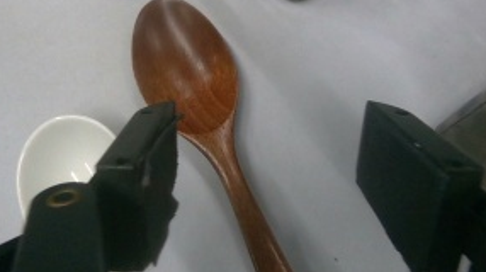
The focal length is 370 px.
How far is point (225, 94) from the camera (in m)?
0.15
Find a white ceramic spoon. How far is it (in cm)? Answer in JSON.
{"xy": [68, 141], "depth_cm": 14.0}
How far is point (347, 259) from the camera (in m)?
0.14
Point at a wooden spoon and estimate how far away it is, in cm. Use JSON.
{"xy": [184, 65], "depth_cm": 15.0}
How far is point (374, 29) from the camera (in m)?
0.18
